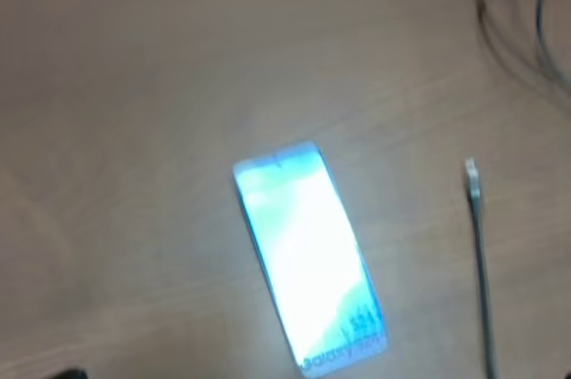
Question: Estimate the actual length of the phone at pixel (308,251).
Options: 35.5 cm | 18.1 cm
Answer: 18.1 cm

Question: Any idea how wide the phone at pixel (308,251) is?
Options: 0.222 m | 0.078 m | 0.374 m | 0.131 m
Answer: 0.078 m

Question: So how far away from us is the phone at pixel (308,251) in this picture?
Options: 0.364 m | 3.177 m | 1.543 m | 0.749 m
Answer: 0.364 m

